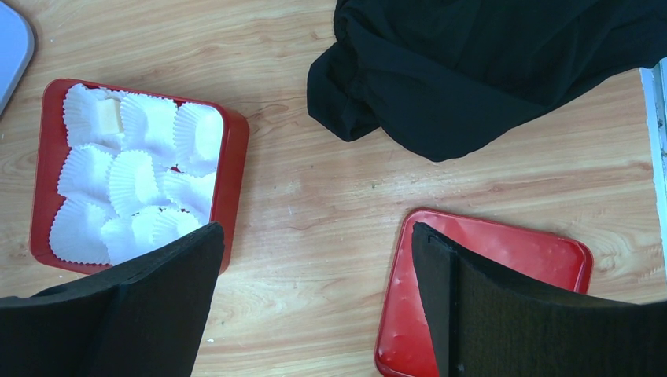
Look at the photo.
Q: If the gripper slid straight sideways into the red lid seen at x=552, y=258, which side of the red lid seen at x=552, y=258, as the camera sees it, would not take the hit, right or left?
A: Right.
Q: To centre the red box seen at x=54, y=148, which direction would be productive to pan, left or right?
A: Left.
